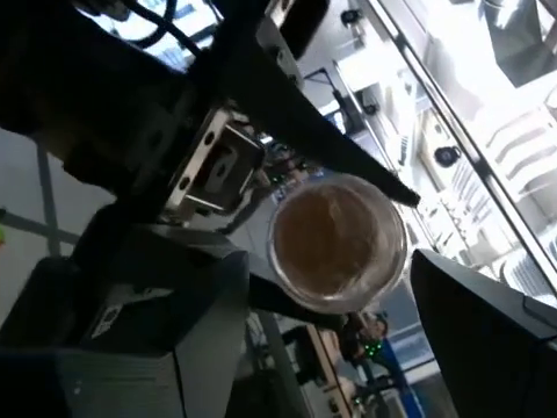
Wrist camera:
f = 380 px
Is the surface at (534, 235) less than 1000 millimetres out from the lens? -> no
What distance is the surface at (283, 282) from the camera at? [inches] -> 4.1 inches
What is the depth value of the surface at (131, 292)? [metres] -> 0.132 metres
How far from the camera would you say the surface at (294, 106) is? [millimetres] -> 118 millimetres
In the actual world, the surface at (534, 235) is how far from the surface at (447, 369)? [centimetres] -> 352.9 centimetres
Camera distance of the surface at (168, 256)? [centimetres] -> 12.7 centimetres
